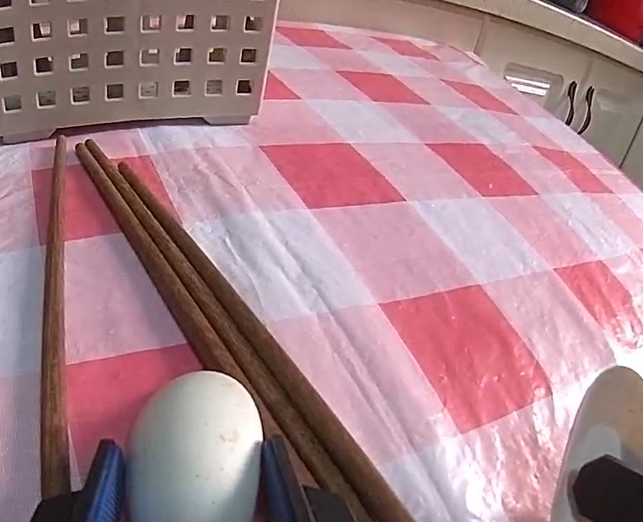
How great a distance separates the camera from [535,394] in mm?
178

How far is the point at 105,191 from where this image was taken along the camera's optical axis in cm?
19.9

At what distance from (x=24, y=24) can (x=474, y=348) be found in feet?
0.755

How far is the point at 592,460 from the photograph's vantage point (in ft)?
0.410

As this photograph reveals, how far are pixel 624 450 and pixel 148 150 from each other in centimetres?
23.0

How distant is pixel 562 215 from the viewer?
299 millimetres

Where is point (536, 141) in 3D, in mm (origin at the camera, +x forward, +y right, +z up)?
(388, 176, 97)

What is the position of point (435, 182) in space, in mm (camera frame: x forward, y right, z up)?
(279, 63, 43)

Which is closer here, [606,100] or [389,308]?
[389,308]

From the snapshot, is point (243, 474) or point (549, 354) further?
point (549, 354)

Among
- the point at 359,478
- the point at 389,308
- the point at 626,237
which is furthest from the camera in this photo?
the point at 626,237

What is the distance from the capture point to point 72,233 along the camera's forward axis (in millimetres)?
180

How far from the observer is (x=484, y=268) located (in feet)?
0.751

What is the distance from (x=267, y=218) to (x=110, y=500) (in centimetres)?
14.0

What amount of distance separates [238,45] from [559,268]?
19.4cm

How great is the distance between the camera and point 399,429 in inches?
5.90

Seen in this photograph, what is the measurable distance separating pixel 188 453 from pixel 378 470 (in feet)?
0.192

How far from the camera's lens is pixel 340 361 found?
16.4 cm

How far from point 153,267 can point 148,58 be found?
0.392 ft

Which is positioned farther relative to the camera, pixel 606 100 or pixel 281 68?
pixel 606 100

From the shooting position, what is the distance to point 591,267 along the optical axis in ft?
0.859

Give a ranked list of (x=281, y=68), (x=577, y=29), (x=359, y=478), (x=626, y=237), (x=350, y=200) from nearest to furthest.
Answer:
(x=359, y=478), (x=350, y=200), (x=626, y=237), (x=281, y=68), (x=577, y=29)

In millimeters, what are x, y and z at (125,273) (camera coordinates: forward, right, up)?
(171, -67, -4)
